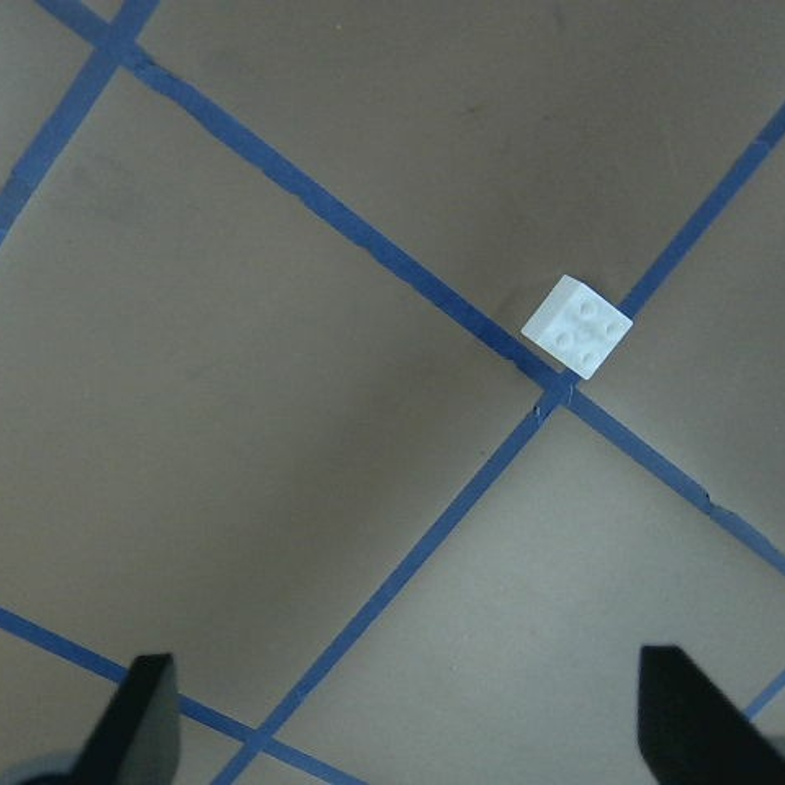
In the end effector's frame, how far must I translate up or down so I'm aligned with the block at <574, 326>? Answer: Move 6.7 centimetres up.
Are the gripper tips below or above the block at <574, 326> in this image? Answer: In the image, the gripper tips are below the block at <574, 326>.
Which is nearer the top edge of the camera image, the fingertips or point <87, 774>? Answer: The fingertips are nearer the top of the camera image than point <87, 774>.
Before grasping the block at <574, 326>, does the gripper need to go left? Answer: no
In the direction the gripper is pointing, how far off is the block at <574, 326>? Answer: About 17.3 centimetres along the axis.
